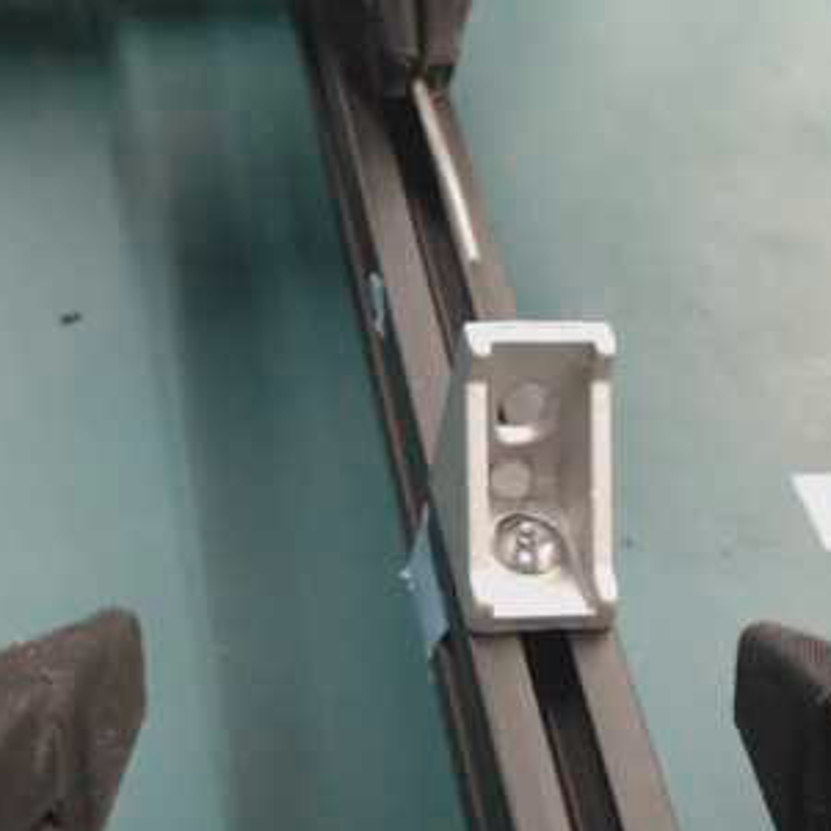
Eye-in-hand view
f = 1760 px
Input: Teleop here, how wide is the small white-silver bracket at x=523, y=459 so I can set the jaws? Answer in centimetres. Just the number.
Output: 2.3
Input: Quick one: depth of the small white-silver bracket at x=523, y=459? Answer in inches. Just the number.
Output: 9.0
